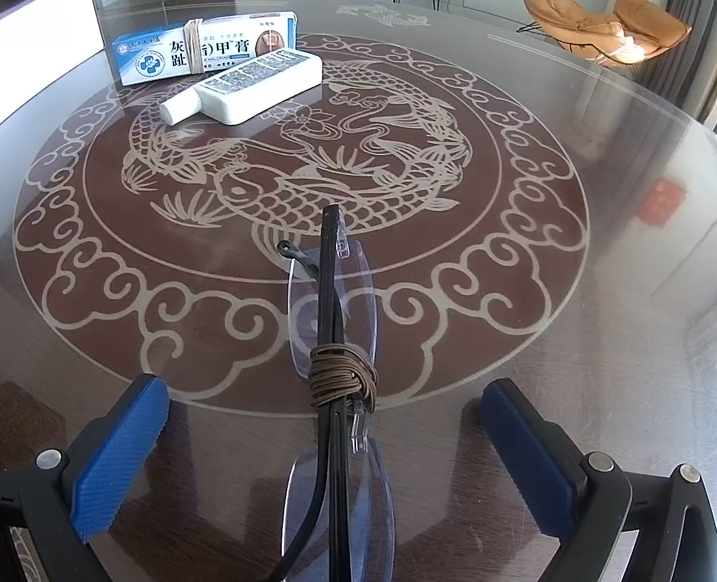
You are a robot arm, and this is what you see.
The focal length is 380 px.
- Tell me the distance from the camera to point (320, 338).
Options: 0.159 m | 0.059 m | 0.262 m | 0.097 m
- 0.097 m
- What's the camera depth reading for point (218, 518)?
Options: 0.090 m | 0.054 m
- 0.090 m
- How much further away from here is point (411, 55) than point (241, 391)?
Options: 0.273 m | 0.461 m | 0.162 m
- 0.162 m
- In this picture, how far from the camera is point (372, 19)?
Options: 0.337 m | 0.112 m | 0.194 m | 0.585 m
- 0.337 m
